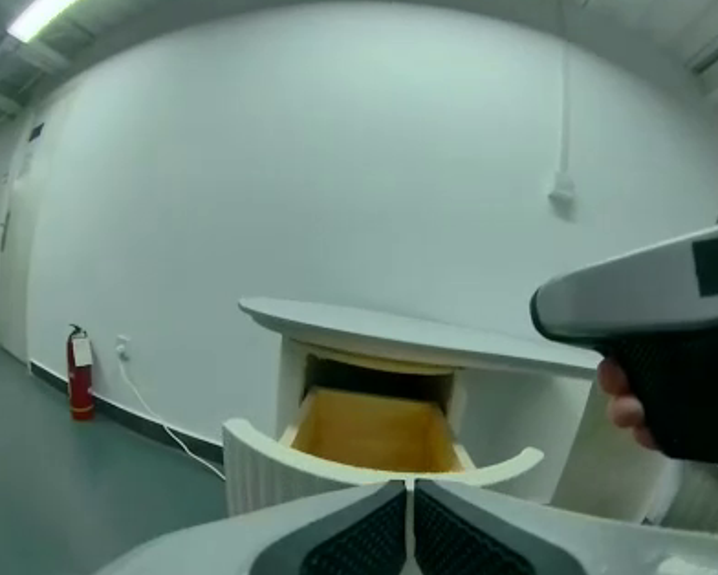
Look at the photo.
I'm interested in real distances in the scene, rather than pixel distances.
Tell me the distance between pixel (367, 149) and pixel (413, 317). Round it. About 25 inches
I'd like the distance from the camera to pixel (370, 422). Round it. About 17 inches
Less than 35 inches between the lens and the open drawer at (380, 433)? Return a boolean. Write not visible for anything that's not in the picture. True
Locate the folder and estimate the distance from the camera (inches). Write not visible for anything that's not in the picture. not visible
